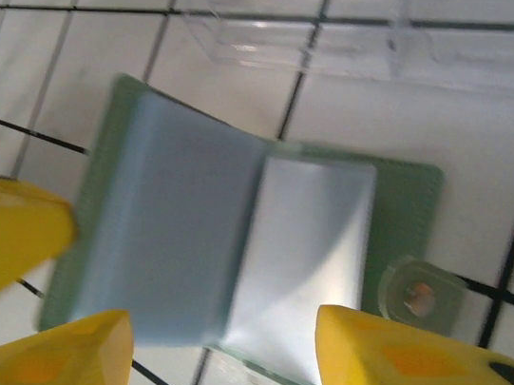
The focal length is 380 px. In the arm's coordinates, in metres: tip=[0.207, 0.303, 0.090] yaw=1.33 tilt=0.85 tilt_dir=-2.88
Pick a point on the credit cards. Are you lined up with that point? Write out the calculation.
Credit cards: pixel (309, 243)
Spot straight below the gripper: (309, 309)
Gap right in the image ≈ 0.003 m
Gap up in the image ≈ 0.026 m
Image right, in the arm's axes = (cos(yaw), sin(yaw)) = (cos(1.33), sin(1.33)) = (0.238, 0.971)
Image up, in the arm's axes = (-sin(yaw), cos(yaw)) = (-0.971, 0.238)
Move = gap right × image right + gap up × image up = 0.003 × (0.238, 0.971) + 0.026 × (-0.971, 0.238) = (-0.025, 0.009) m
Target = tip + move = (0.207, 0.303) + (-0.025, 0.009) = (0.182, 0.312) m
Length of the move = √((-0.025)² + 0.009²) = 0.027 m
Lined up (within 0.02 m)? 0.027 ≥ 0.02, so no
